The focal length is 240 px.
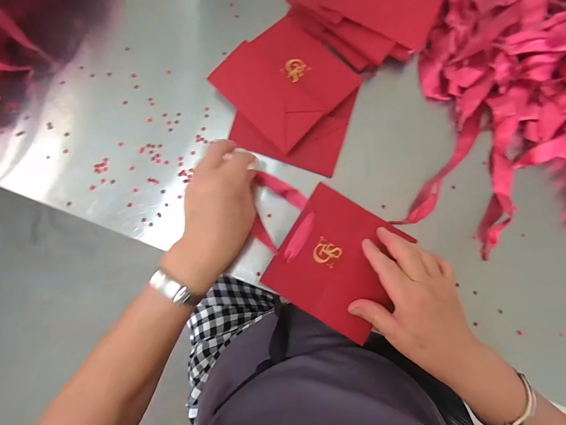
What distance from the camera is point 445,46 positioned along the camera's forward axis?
0.31 m

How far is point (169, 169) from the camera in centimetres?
30.3

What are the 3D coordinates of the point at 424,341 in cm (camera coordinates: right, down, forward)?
(13.2, 12.0, 22.6)

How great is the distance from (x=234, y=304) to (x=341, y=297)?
0.767ft

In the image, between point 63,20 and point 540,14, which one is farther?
point 63,20

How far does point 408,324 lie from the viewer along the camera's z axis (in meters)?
0.23

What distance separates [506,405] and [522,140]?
1.007 feet

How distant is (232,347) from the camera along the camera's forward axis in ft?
1.24

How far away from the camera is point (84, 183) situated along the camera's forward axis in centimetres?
29.8

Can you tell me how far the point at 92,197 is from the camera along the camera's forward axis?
0.30 metres

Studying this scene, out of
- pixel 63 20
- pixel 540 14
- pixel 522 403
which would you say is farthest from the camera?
pixel 63 20

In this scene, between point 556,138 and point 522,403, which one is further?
point 556,138

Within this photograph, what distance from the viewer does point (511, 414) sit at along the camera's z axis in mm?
204

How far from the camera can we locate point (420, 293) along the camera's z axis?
23.2 cm

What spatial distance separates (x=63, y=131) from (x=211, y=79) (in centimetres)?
19.8

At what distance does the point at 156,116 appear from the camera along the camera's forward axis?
1.030 ft

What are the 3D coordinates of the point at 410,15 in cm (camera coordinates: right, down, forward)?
(16.0, -24.6, 30.3)

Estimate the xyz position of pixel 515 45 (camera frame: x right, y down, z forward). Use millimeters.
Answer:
(280, -201, 292)

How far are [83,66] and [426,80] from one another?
45.7 centimetres

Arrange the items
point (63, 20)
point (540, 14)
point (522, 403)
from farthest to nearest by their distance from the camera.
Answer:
point (63, 20) → point (540, 14) → point (522, 403)

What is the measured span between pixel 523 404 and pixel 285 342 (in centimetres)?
22.8

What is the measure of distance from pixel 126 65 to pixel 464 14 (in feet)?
1.48
